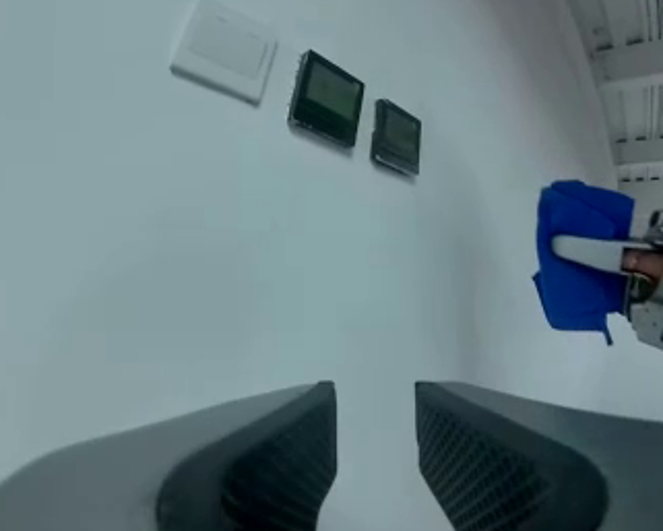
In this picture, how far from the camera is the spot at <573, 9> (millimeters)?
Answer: 1300
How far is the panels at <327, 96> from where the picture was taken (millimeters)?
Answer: 307
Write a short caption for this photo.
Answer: Gripper facing a white wall with mounted panels
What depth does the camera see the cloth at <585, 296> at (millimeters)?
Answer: 249
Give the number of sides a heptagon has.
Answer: Seven
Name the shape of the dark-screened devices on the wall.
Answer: Roughly square
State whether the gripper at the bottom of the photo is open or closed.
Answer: Open
